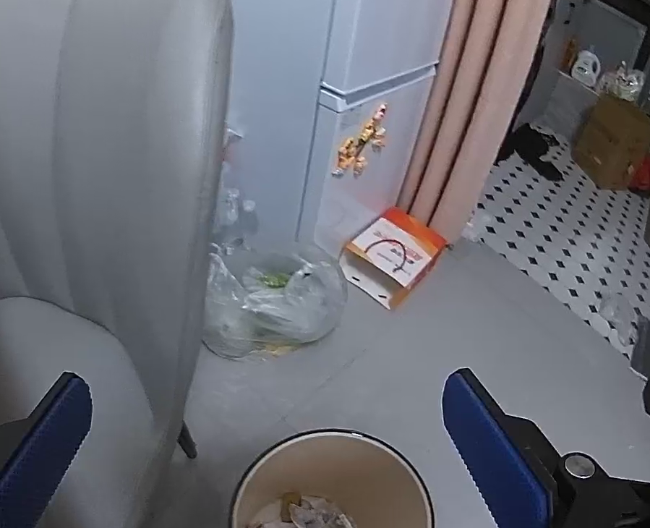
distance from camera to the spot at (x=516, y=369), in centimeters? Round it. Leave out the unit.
117
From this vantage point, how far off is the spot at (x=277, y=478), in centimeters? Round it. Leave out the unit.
57
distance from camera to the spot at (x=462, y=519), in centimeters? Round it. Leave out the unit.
85
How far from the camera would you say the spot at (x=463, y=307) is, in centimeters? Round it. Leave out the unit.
129
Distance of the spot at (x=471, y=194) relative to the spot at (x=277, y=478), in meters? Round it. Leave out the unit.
0.98
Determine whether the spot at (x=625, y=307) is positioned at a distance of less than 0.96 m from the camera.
No
